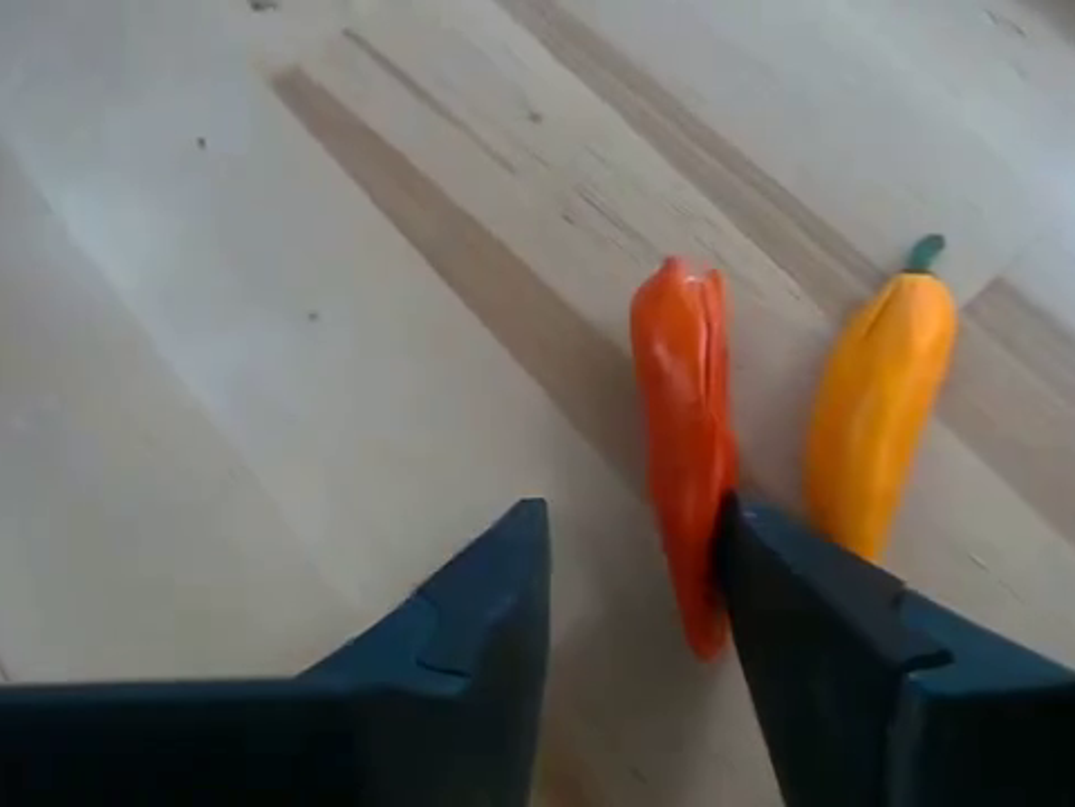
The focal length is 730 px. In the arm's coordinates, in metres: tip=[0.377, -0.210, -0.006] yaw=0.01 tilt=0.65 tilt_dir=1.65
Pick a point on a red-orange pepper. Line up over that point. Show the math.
Red-orange pepper: pixel (681, 305)
Going straight down, the gripper lands at: (654, 527)
Offset right in the image ≈ 0.004 m
Offset up in the image ≈ 0.030 m
Image right, in the arm's axes = (cos(yaw), sin(yaw)) = (cos(0.01), sin(0.01)) = (1.000, 0.010)
Image up, in the arm's axes = (-sin(yaw), cos(yaw)) = (-0.010, 1.000)
Move = offset right * image right + offset up * image up = 0.004 * (1.000, 0.010) + 0.030 * (-0.010, 1.000) = (0.004, 0.030) m
Goal = tip + move = (0.377, -0.210) + (0.004, 0.030) = (0.381, -0.180) m
Length of the move = sqrt(0.004^2 + 0.030^2) = 0.030 m
Lined up before moving (within 0.02 m)? 0.030 >= 0.02, so no
